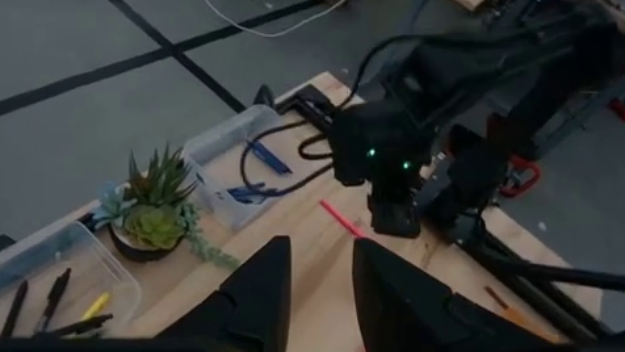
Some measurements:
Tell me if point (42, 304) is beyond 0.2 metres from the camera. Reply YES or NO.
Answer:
YES
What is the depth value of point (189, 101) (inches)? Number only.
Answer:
81.7
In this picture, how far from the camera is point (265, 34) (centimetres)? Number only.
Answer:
271.2
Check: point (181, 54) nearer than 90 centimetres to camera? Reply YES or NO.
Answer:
NO
